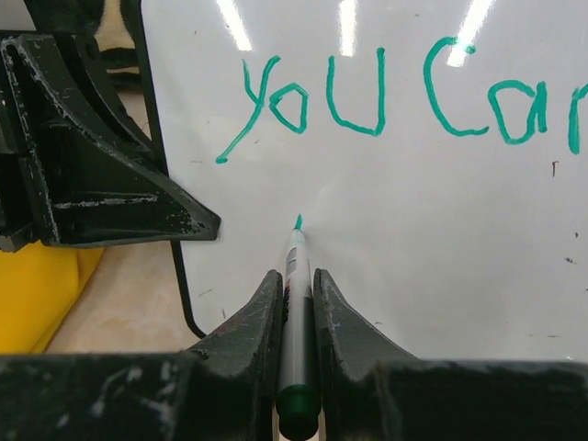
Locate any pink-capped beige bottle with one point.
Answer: Not visible.
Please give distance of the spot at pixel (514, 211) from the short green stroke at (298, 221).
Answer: 107 millimeters.
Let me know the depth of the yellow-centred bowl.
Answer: No yellow-centred bowl visible.
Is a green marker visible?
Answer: Yes.
